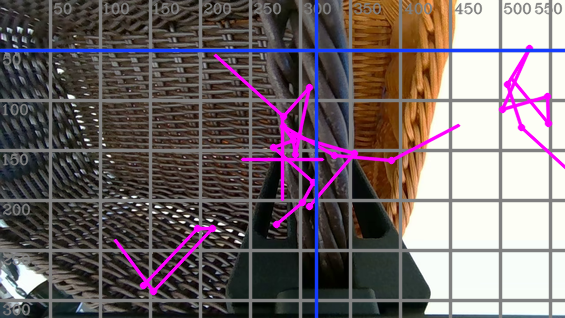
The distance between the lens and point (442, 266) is 35.1cm.
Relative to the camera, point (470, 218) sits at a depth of 31.8cm.
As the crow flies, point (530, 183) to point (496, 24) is 15.6cm.
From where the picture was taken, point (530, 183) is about 27.9cm away.
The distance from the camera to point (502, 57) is 25.0cm.
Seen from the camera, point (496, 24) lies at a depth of 24.4cm.
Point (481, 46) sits 25.4cm from the camera.
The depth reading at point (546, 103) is 24.8cm.
